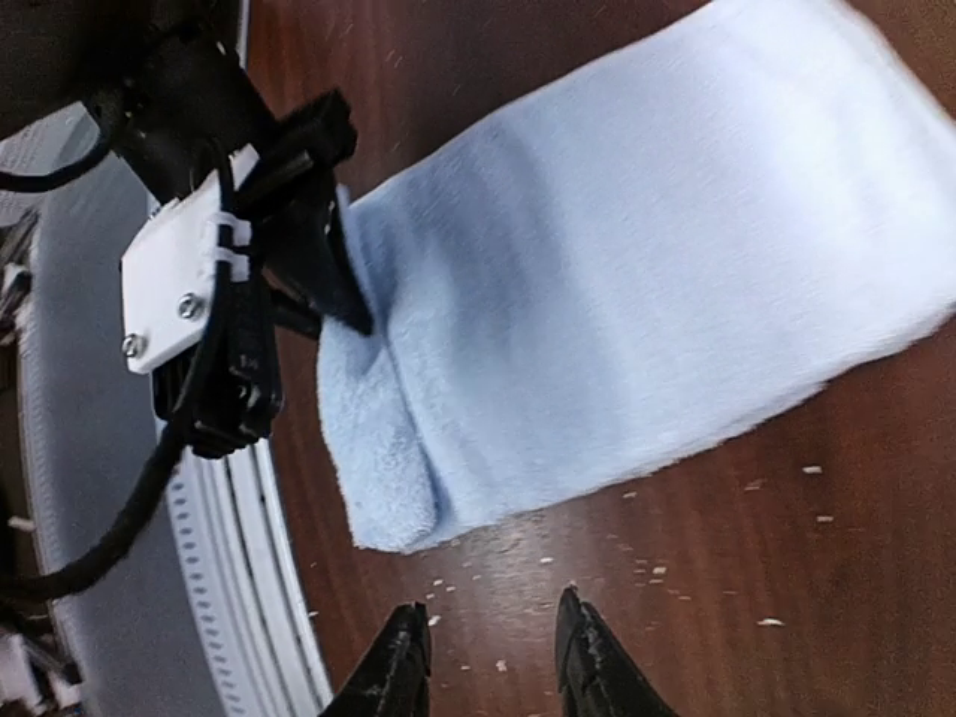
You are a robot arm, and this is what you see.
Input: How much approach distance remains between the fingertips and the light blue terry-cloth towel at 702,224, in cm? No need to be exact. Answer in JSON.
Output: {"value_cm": 13}
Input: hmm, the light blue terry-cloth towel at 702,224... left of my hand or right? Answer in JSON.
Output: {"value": "right"}
